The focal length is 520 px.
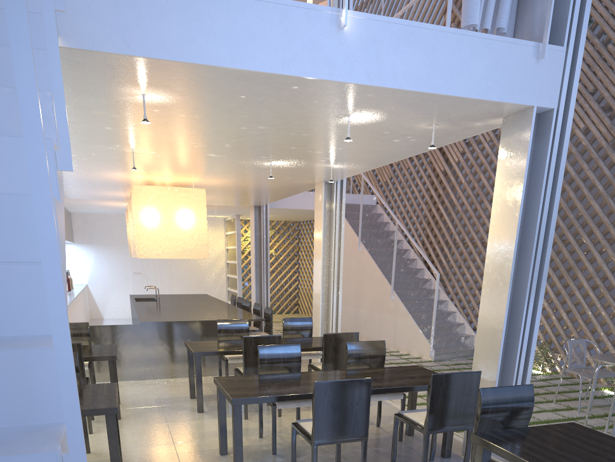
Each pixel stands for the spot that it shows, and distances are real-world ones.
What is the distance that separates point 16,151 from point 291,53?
35.9 inches

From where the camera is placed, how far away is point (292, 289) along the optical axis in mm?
7688

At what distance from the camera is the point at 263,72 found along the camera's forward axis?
1641 mm

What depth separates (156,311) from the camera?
4.00 m

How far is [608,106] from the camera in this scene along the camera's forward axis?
3.82m

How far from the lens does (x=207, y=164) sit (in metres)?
3.10

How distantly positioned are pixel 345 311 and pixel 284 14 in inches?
157

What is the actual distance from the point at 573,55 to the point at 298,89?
0.90 metres

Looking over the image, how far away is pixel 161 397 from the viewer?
2.86 metres

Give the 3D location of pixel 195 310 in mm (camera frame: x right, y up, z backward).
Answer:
(-869, -576, -4137)

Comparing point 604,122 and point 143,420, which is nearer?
point 143,420

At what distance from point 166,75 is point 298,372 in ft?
3.56

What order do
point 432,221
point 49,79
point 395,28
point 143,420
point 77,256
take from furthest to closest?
point 77,256
point 432,221
point 143,420
point 395,28
point 49,79

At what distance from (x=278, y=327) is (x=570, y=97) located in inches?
177

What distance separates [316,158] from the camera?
289cm

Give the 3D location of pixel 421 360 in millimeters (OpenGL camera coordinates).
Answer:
(914, -973, -4125)

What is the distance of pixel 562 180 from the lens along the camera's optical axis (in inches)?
77.4

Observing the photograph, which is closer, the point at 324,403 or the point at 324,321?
the point at 324,403

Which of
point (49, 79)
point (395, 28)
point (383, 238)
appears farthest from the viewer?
point (383, 238)

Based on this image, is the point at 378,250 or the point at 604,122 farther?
the point at 378,250

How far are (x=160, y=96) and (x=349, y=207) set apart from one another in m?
4.04

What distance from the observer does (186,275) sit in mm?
7069

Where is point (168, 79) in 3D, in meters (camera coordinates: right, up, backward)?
(-0.38, 0.39, -1.70)
